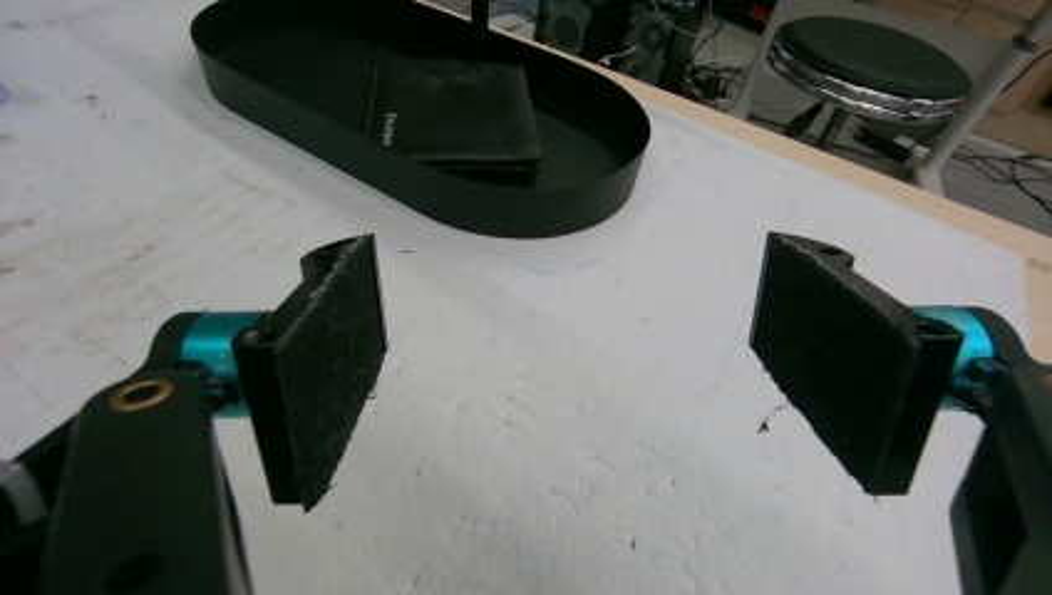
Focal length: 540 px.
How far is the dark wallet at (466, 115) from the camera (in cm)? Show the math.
Actual size ≈ 9.3 cm
Opposite edges: (368, 111), (532, 118)
Size in pixels = √((532 - 368)² + (118 - 111)²) = 164 px
Depth = focal length · actual size / size in pixels = 540 · 9.3 / 164 = 30.6 cm
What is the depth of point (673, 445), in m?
0.195
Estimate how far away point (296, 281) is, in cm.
22.8
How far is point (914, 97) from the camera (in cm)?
83.1
